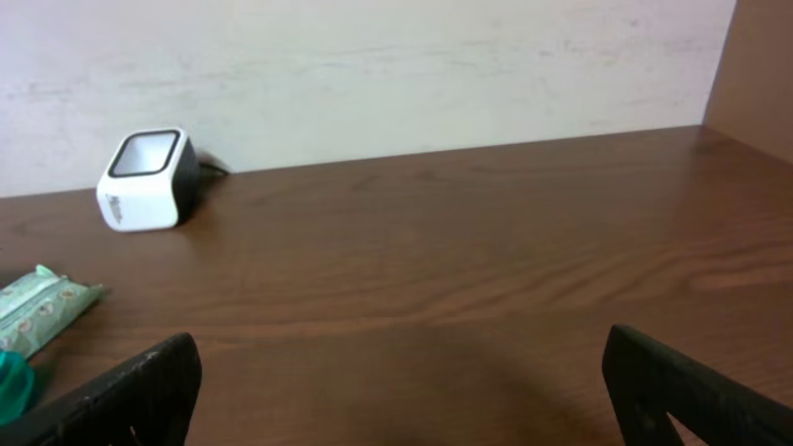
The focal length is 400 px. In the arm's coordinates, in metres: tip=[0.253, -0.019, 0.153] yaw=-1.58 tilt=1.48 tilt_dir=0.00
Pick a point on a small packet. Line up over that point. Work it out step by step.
Small packet: at (45, 301)
Spot straight below the gripper: below the image
Offset right in the image ~ -0.308 m
Offset up in the image ~ 0.189 m
Image right, in the arm's axes = (cos(yaw), sin(yaw)) = (cos(-1.58), sin(-1.58)) = (-0.009, -1.000)
Image up, in the arm's axes = (-sin(yaw), cos(yaw)) = (1.000, -0.009)
Move = offset right * image right + offset up * image up = -0.308 * (-0.009, -1.000) + 0.189 * (1.000, -0.009) = (0.192, 0.306) m
Target = tip + move = (0.253, -0.019) + (0.192, 0.306) = (0.445, 0.287) m
Length of the move = sqrt(0.192**2 + 0.306**2) = 0.361 m
Already lined up (within 0.02 m)? 0.361 >= 0.02, so no
